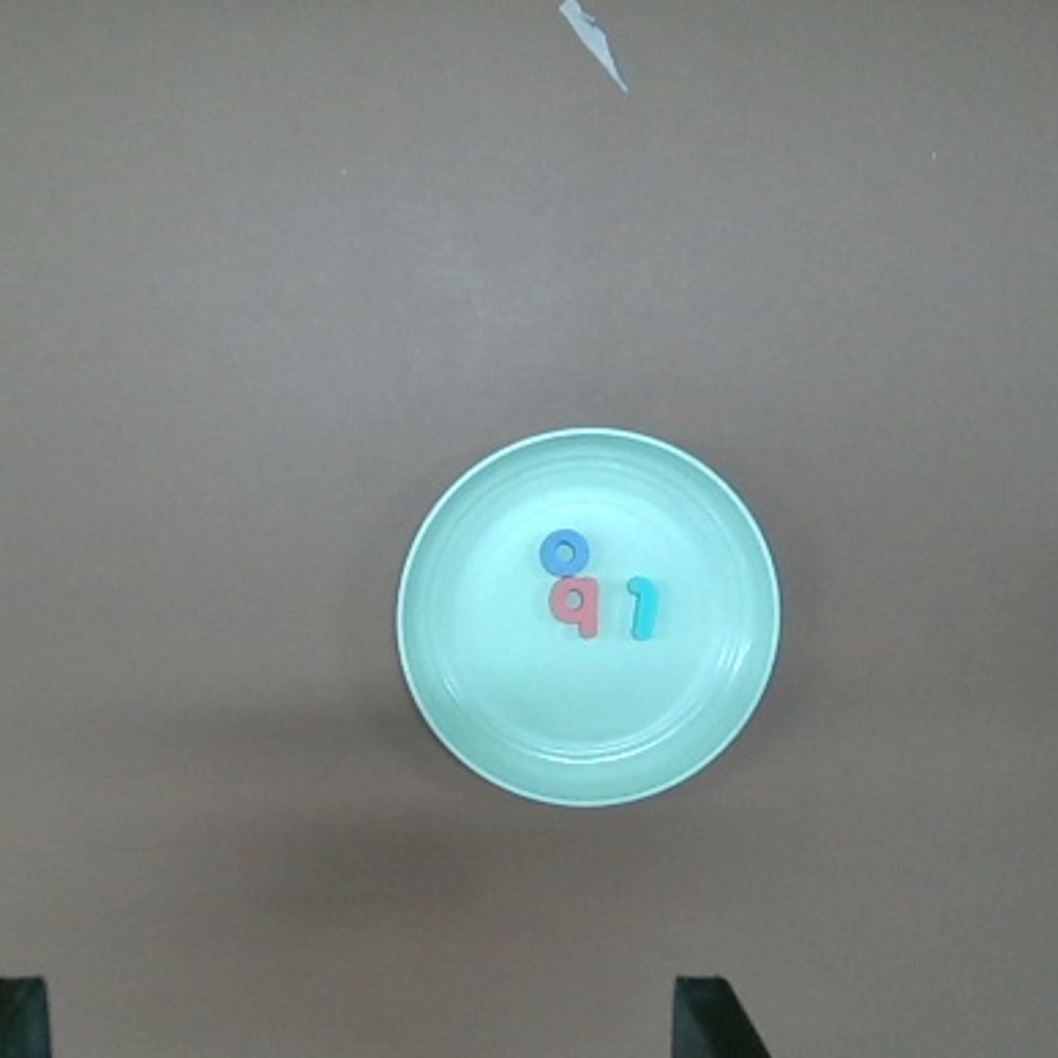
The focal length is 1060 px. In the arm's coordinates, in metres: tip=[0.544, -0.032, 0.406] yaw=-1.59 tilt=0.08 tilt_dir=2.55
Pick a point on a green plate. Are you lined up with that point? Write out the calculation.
Green plate: at (590, 595)
Going straight down, the gripper lands at: (444, 603)
Gap right in the image ≈ 0.077 m
Gap up in the image ≈ 0.001 m
Image right, in the arm's axes = (cos(yaw), sin(yaw)) = (cos(-1.59), sin(-1.59)) = (-0.019, -1.000)
Image up, in the arm's axes = (-sin(yaw), cos(yaw)) = (1.000, -0.019)
Move = gap right × image right + gap up × image up = 0.077 × (-0.019, -1.000) + 0.001 × (1.000, -0.019) = (0.000, -0.077) m
Target = tip + move = (0.544, -0.032) + (0.000, -0.077) = (0.544, -0.109) m
Length of the move = √(0.000² + (-0.077)²) = 0.077 m
Lined up (within 0.02 m)? 0.077 ≥ 0.02, so no
